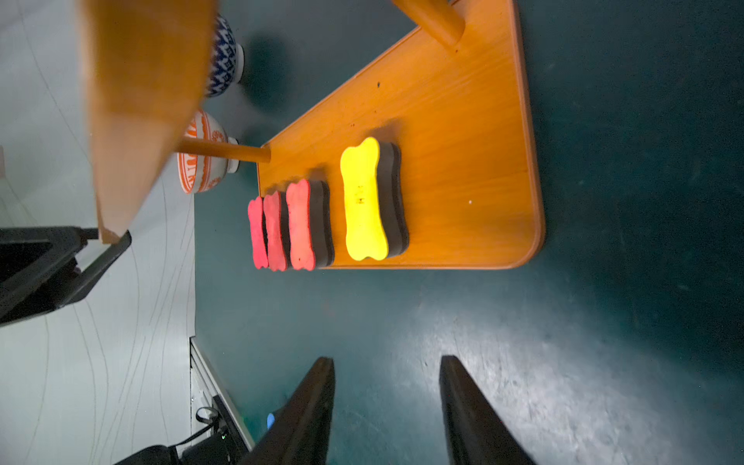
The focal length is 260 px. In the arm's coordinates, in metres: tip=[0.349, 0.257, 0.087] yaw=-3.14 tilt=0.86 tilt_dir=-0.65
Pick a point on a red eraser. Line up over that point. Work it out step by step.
Red eraser: pixel (257, 204)
Where the gripper would land: (474, 327)
Gap right in the image ~ -0.215 m
Gap up in the image ~ 0.076 m
Image right, in the arm's axes = (cos(yaw), sin(yaw)) = (cos(-3.14), sin(-3.14)) = (-1.000, -0.002)
Image up, in the arm's axes = (-sin(yaw), cos(yaw)) = (0.002, -1.000)
Move = gap right * image right + gap up * image up = -0.215 * (-1.000, -0.002) + 0.076 * (0.002, -1.000) = (0.215, -0.076) m
Goal = tip + move = (0.349, 0.257) + (0.215, -0.076) = (0.564, 0.181) m
Length of the move = sqrt(0.215**2 + (-0.076)**2) = 0.228 m
Lined up before the move (within 0.02 m)? 0.228 >= 0.02, so no
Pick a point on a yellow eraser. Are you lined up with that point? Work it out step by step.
Yellow eraser: pixel (365, 236)
Where the gripper would land: (474, 327)
Gap right in the image ~ -0.056 m
Gap up in the image ~ 0.047 m
Image right, in the arm's axes = (cos(yaw), sin(yaw)) = (cos(-3.14), sin(-3.14)) = (-1.000, -0.002)
Image up, in the arm's axes = (-sin(yaw), cos(yaw)) = (0.002, -1.000)
Move = gap right * image right + gap up * image up = -0.056 * (-1.000, -0.002) + 0.047 * (0.002, -1.000) = (0.056, -0.047) m
Goal = tip + move = (0.349, 0.257) + (0.056, -0.047) = (0.405, 0.210) m
Length of the move = sqrt(0.056**2 + (-0.047)**2) = 0.073 m
Lined up (within 0.02 m)? 0.073 >= 0.02, so no
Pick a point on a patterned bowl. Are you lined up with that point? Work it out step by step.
Patterned bowl: pixel (202, 171)
Where the gripper would land: (474, 327)
Gap right in the image ~ -0.330 m
Gap up in the image ~ 0.121 m
Image right, in the arm's axes = (cos(yaw), sin(yaw)) = (cos(-3.14), sin(-3.14)) = (-1.000, -0.002)
Image up, in the arm's axes = (-sin(yaw), cos(yaw)) = (0.002, -1.000)
Move = gap right * image right + gap up * image up = -0.330 * (-1.000, -0.002) + 0.121 * (0.002, -1.000) = (0.330, -0.120) m
Goal = tip + move = (0.349, 0.257) + (0.330, -0.120) = (0.679, 0.137) m
Length of the move = sqrt(0.330**2 + (-0.120)**2) = 0.351 m
Lined up (within 0.02 m)? 0.351 >= 0.02, so no
